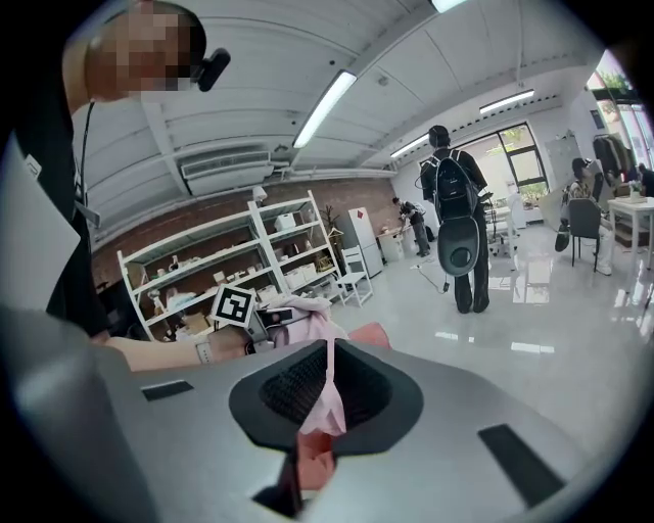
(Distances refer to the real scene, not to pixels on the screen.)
Query: How far does the point at <431, 169> sit from the point at <384, 221>?
Result: 495 cm
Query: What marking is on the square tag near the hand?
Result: A black and white fiducial marker pattern
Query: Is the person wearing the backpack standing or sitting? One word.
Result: Standing
Query: Which is more close to camera, the spot seen at <373, 336> or the point at <212, 197>?
Result: the spot seen at <373, 336>
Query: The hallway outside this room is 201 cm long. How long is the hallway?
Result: The hallway is 201 cm long.
Query: Looking at this photo, what's the depth of the cloth seen at <307, 327>?
Result: 29 cm
Query: What's the spatial distance between the cloth seen at <307, 327> and the spot seen at <373, 336>?
Result: 63 cm
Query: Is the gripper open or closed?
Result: The gripper is closed on some pink fabric.
